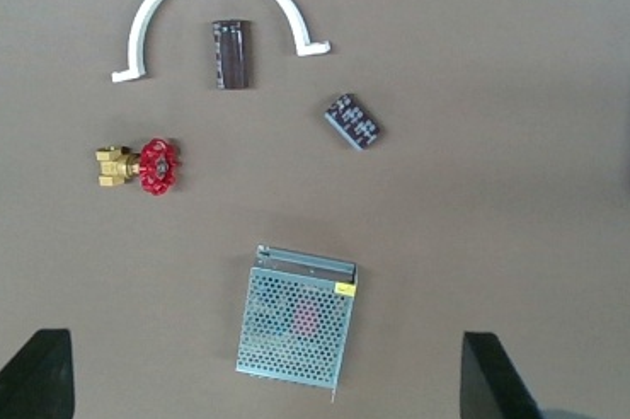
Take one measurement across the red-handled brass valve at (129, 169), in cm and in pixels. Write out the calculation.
True size ≈ 7.2 cm
Opposite edges: (101, 173), (177, 164)
Size in the image = √((177 - 101)² + (173 - 164)²) = 77 px
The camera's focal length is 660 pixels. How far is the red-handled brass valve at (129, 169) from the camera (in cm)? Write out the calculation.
Depth = focal length · true size / size in the image = 660 · 7.2 / 77 = 61.7 cm
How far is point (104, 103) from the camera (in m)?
0.633
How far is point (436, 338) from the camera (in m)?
0.652
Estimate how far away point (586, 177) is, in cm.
61.3
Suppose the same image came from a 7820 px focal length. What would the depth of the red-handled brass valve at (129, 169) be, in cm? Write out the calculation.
Depth = focal length · true size / size in the image = 7820 · 7.2 / 77 = 731.2 cm
